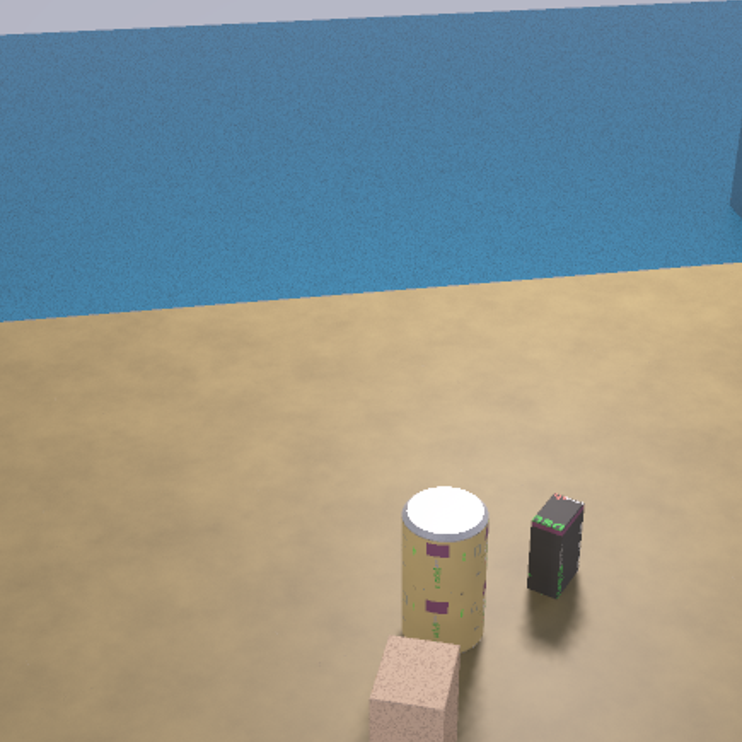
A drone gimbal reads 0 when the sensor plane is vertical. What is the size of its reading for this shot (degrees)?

31 deg.

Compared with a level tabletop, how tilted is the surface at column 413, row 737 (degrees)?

90 deg.

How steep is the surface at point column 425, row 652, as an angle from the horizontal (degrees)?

0 deg.

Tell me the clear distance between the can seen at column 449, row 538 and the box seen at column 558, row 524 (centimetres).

5.5 cm.

